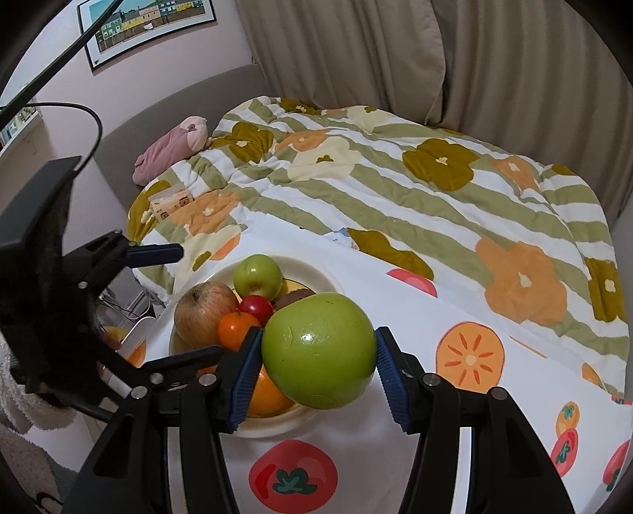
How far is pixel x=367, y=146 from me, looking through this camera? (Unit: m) The depth is 0.757 m.
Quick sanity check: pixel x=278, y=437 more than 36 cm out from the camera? nope
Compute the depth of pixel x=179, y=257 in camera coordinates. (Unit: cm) The camera is 18.9 cm from pixel x=179, y=257.
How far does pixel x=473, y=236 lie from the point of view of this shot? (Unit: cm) I'd estimate 48.1 cm.
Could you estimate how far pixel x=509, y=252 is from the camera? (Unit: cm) About 43.6 cm.
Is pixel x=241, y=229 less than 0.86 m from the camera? yep
